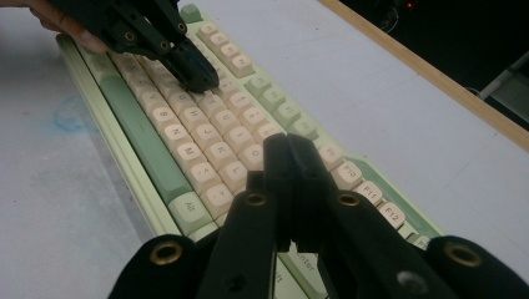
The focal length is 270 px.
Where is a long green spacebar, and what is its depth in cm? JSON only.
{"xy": [166, 175], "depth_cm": 16.7}
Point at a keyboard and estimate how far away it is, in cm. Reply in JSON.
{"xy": [184, 137], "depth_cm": 18.5}
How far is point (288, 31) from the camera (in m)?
0.37
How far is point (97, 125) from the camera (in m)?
0.20
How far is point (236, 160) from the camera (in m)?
0.18
